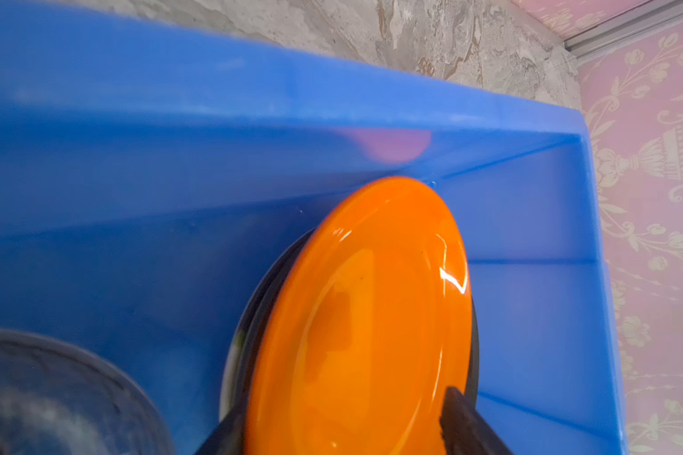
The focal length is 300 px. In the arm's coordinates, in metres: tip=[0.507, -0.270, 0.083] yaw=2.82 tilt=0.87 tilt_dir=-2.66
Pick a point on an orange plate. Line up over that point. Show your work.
Orange plate: at (405, 355)
Going straight down, the gripper lands at: (276, 361)
Offset right in the picture ≈ 0.044 m
Offset up in the picture ≈ 0.003 m
Picture right, in the arm's axes = (cos(yaw), sin(yaw)) = (cos(2.82), sin(2.82)) = (-0.949, 0.316)
Picture up, in the arm's axes = (-sin(yaw), cos(yaw)) = (-0.316, -0.949)
Move = offset right · picture right + offset up · picture up = 0.044 · (-0.949, 0.316) + 0.003 · (-0.316, -0.949) = (-0.043, 0.011) m
Target = tip + move = (0.507, -0.270) + (-0.043, 0.011) = (0.464, -0.259) m
Length of the move = √((-0.043)² + 0.011²) = 0.044 m
Lined up before the move (within 0.02 m)? 0.044 ≥ 0.02, so no
